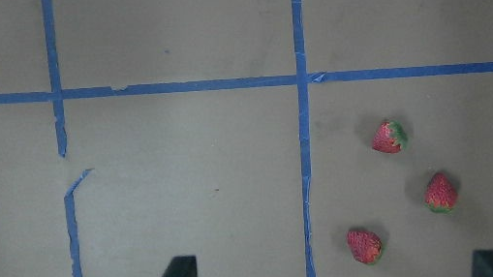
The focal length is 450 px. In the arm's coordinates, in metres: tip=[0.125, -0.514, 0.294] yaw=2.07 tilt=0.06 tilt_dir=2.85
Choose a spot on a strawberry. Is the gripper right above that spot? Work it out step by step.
Strawberry: at (389, 138)
Spot straight below the gripper: (301, 139)
Error right in the image ≈ 0.085 m
Error up in the image ≈ 0.001 m
Image right, in the arm's axes = (cos(yaw), sin(yaw)) = (cos(2.07), sin(2.07)) = (-0.479, 0.878)
Image up, in the arm's axes = (-sin(yaw), cos(yaw)) = (-0.878, -0.479)
Move = error right × image right + error up × image up = 0.085 × (-0.479, 0.878) + 0.001 × (-0.878, -0.479) = (-0.042, 0.074) m
New position = tip + move = (0.125, -0.514) + (-0.042, 0.074) = (0.083, -0.440) m
Distance to move = √((-0.042)² + 0.074²) = 0.085 m
Lined up (within 0.02 m)? 0.085 ≥ 0.02, so no
